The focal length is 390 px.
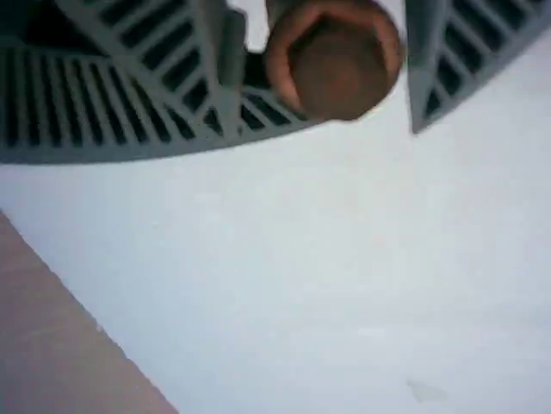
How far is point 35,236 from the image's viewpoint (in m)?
0.21

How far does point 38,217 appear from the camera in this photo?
22.1 cm

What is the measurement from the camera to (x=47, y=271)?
0.21m

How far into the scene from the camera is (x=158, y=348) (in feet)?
0.70

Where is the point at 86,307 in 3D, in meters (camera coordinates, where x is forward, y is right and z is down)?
(0.209, -0.095, 0.056)

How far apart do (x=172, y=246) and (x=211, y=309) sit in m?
0.05

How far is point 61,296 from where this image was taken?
0.21 meters

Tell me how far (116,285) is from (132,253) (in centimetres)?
2.2

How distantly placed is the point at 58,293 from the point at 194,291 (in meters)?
0.07

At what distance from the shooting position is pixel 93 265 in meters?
0.22

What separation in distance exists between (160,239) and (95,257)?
3.9 cm

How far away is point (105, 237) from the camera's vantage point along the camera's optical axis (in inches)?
9.16

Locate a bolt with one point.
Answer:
(333,61)

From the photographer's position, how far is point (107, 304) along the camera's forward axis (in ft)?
0.70

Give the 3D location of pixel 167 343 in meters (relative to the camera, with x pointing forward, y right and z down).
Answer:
(0.215, -0.054, 0.077)
